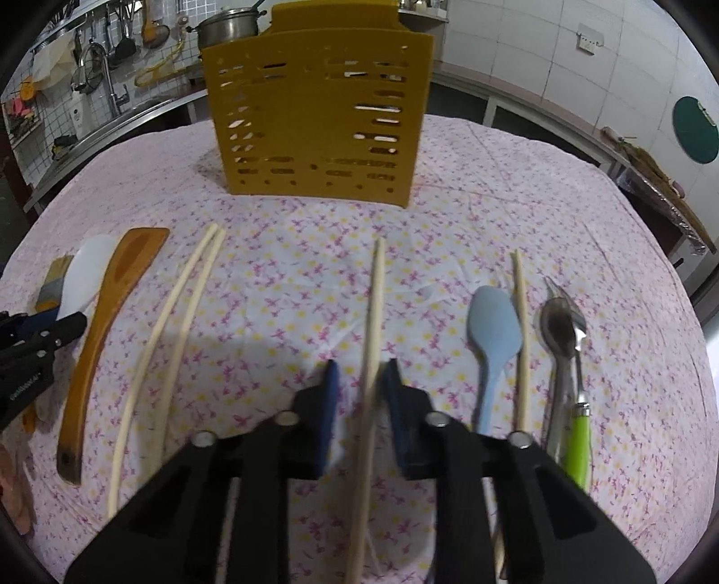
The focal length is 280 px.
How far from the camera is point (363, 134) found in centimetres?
16.4

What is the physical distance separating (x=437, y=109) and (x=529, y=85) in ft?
2.12

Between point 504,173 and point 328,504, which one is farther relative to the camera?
point 504,173

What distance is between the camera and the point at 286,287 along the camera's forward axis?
6.01 inches

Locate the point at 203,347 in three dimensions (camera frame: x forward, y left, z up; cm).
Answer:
(12.7, 8.3, -2.8)

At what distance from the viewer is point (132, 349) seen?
12.1 centimetres

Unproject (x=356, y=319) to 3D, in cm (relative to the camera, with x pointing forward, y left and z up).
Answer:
(14.3, 0.2, -1.3)

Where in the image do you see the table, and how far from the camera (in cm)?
[516,189], 23.5 cm

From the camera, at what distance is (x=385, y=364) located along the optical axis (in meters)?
0.12

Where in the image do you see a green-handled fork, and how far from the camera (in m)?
(577, 431), 0.097 m

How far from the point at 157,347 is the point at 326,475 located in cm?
11.4

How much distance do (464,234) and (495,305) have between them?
2.43 inches

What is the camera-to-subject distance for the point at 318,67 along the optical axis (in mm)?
124

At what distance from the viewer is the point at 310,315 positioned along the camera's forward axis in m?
0.14

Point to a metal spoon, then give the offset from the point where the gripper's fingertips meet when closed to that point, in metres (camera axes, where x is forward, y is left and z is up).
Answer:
[557,332], offset (0.007, -0.119, 0.013)

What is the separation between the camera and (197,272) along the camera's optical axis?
0.513ft

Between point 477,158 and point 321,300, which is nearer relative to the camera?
point 321,300

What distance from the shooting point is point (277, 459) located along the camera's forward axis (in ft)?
0.20

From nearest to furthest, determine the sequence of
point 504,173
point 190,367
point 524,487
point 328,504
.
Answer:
point 524,487 < point 328,504 < point 190,367 < point 504,173

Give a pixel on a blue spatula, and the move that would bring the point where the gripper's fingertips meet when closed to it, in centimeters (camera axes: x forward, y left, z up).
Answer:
[494,332], offset (0.6, -7.1, 1.6)

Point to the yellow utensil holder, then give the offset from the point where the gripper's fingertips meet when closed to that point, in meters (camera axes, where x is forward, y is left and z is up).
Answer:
(314, 121), offset (0.027, 0.032, 0.152)

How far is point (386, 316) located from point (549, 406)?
105 mm

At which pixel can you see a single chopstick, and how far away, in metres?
(375,314), 0.144 metres
